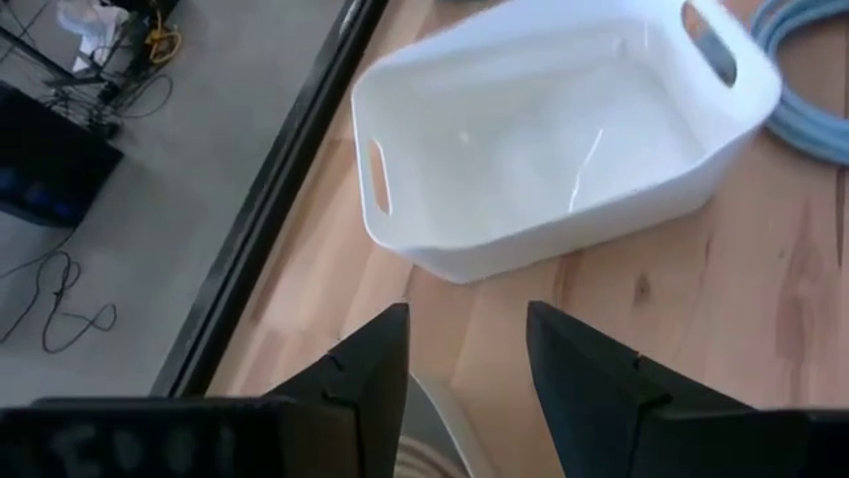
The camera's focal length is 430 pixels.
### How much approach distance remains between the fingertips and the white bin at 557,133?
205 millimetres.

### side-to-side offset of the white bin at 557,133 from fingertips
77 millimetres to the right.

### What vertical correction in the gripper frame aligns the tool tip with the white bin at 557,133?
26 millimetres up.

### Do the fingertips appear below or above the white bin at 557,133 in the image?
Below.

